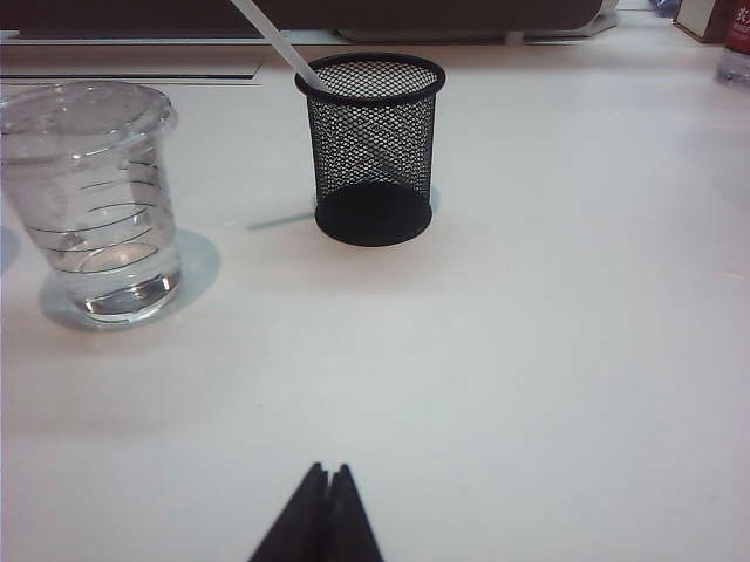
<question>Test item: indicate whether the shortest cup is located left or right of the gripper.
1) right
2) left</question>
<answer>2) left</answer>
